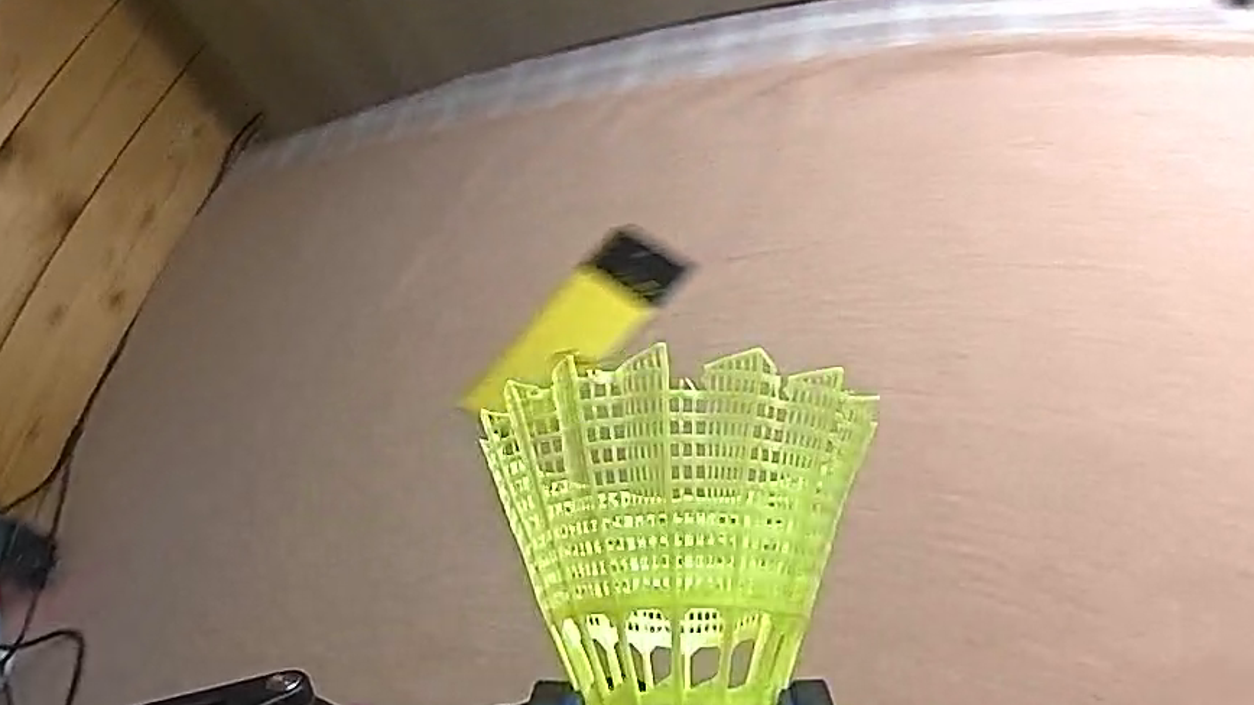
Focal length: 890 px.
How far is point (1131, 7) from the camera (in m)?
0.294
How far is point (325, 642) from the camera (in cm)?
34.2
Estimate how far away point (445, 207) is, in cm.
44.8
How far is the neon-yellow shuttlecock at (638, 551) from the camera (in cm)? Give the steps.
Actual size ≈ 4.7 cm
Edges: (503, 506), (811, 610)
Size in pixels = √((811 - 503)² + (610 - 506)²) = 325 px
Depth = focal length · actual size / size in pixels = 890 · 4.7 / 325 = 12.9 cm
